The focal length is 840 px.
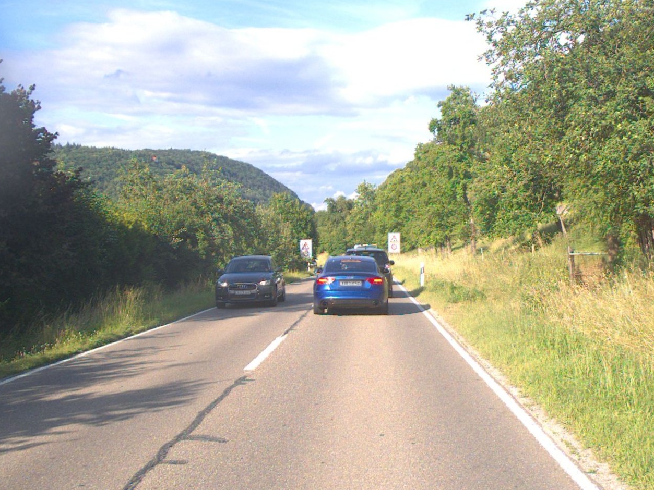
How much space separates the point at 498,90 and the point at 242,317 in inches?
340

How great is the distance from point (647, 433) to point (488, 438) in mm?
1266

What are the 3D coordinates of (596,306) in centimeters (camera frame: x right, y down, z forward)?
(443, 96, 1353)

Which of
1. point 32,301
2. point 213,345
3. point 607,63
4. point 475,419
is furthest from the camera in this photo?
point 32,301

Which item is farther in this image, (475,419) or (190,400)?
(190,400)

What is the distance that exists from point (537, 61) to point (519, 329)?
4.37m

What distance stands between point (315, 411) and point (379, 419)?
746 mm

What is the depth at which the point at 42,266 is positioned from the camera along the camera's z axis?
2083cm

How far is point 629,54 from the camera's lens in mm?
12795

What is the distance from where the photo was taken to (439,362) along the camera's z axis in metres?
11.6

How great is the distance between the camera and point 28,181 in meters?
19.8

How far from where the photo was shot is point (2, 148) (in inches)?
761

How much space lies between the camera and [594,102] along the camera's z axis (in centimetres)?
1401

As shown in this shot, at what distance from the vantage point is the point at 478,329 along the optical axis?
15129mm

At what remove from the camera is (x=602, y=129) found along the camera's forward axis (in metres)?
12.7

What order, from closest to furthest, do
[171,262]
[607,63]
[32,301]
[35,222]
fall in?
1. [607,63]
2. [35,222]
3. [32,301]
4. [171,262]

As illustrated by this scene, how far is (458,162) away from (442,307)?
26.5 m

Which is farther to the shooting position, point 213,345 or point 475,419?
point 213,345

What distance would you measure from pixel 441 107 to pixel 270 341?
36.5 metres

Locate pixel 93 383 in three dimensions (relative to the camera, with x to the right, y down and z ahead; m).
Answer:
(-2.75, 1.57, 10.26)

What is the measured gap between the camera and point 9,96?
2088 cm

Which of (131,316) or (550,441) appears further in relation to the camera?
(131,316)

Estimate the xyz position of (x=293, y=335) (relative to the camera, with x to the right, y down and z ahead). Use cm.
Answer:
(-60, 157, 1535)
